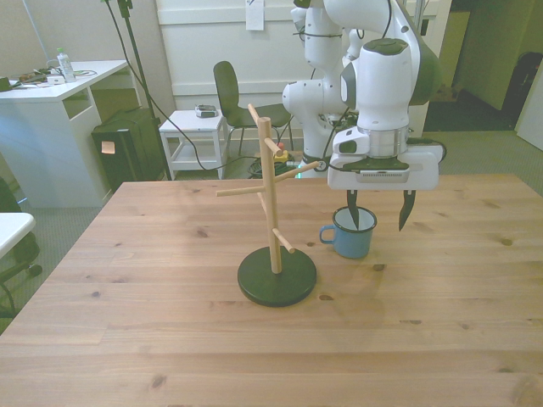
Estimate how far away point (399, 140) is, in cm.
55.1
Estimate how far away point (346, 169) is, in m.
0.622
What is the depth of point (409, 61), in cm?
50.1
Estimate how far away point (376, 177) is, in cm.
61.2
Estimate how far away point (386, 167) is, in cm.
60.0
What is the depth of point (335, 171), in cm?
62.7
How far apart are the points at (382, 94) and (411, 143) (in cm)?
11.6
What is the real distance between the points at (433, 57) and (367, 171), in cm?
22.6
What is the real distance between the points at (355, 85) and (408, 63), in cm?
9.4
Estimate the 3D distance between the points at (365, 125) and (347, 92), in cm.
7.7
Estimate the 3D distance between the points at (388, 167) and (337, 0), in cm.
36.5
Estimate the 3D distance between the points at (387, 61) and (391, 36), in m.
0.225
